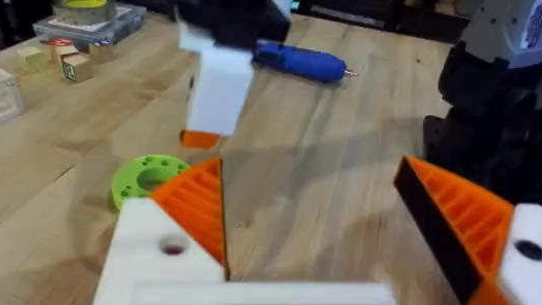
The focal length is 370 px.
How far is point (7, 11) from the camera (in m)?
2.498
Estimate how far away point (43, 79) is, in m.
0.580
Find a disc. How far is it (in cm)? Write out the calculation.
Position in the image: (148, 179)
Endpoints: (110, 192), (178, 158)
Span in pixels = √((178 − 110)² + (192 − 158)²) = 76 px
True span ≈ 8.3 cm
Depth = focal length × true span ÷ span in pixels = 370 × 8.3 ÷ 76 = 40.4 cm
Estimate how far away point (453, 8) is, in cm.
177.9
